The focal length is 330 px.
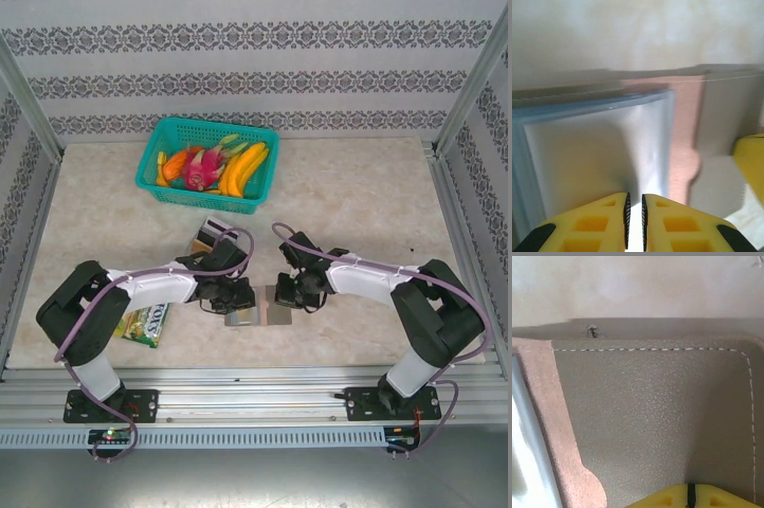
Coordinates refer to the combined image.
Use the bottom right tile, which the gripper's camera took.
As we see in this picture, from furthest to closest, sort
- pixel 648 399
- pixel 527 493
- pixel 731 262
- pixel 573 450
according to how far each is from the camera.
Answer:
1. pixel 527 493
2. pixel 573 450
3. pixel 648 399
4. pixel 731 262

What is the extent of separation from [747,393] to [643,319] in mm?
33

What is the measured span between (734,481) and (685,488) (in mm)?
14

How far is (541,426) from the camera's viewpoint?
0.120m

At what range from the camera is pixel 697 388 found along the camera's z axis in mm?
83

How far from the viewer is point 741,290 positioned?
0.071 meters

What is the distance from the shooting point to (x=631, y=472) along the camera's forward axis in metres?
0.105

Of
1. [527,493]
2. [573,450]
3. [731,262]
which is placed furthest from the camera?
[527,493]

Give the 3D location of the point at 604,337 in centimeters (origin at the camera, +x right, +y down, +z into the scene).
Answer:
(-0.9, -1.2, 9.5)

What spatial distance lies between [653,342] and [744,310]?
0.025 metres

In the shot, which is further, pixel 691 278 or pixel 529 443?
pixel 529 443

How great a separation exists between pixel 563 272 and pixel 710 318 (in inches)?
1.72

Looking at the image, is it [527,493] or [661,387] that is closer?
[661,387]

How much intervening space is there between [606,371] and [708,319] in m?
0.034

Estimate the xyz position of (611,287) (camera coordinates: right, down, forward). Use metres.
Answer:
(-0.007, -0.025, 0.087)

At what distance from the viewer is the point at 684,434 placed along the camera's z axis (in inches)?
3.53

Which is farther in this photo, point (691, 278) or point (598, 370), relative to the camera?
point (598, 370)

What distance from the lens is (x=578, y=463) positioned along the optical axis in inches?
4.57

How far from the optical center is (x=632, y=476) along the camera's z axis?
105 millimetres

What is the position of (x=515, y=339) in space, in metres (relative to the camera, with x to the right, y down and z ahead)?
(-0.039, -0.014, 0.113)

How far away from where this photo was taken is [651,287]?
0.268 ft

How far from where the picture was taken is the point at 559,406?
11.1 cm

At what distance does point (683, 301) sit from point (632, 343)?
18mm
